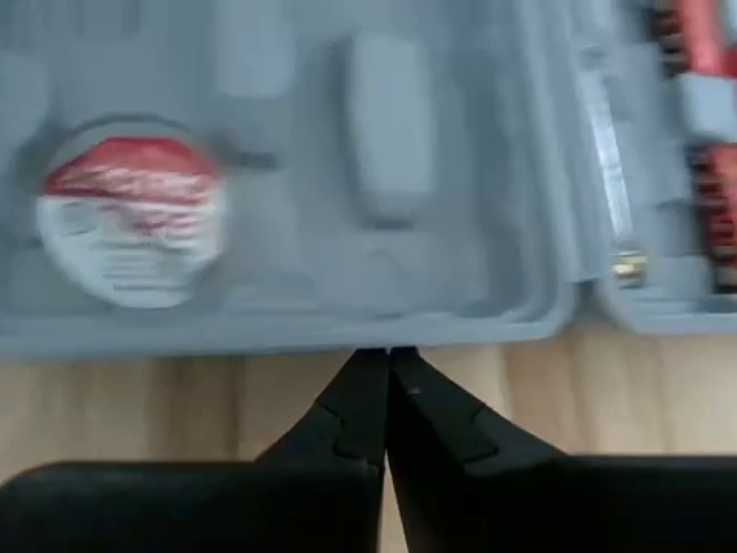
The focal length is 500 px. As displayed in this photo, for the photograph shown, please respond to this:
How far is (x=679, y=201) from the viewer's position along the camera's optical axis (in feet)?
0.511

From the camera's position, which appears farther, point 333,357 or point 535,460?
point 333,357

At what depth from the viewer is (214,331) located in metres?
0.091

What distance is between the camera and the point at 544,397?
13.5 cm

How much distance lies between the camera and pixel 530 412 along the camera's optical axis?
132 mm

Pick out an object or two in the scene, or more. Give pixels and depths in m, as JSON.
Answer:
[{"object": "red-and-white disc", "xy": [132, 211], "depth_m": 0.091}]

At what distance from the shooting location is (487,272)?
122mm

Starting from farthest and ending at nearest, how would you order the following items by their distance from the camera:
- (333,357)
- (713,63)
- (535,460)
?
(713,63) > (333,357) > (535,460)

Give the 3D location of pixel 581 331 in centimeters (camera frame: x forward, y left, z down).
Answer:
(14.6, -6.1, 1.6)

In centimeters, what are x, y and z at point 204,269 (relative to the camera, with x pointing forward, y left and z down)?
(9.7, 3.2, -0.1)

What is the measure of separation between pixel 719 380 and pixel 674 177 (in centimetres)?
6.8

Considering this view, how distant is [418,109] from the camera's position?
12.1cm

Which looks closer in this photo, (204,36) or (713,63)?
(204,36)

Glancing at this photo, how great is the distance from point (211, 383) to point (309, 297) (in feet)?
0.090

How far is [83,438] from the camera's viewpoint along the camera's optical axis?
91 millimetres

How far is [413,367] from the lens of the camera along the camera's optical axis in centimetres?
8.9

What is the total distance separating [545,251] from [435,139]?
0.038 m

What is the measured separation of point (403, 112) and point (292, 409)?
73 mm
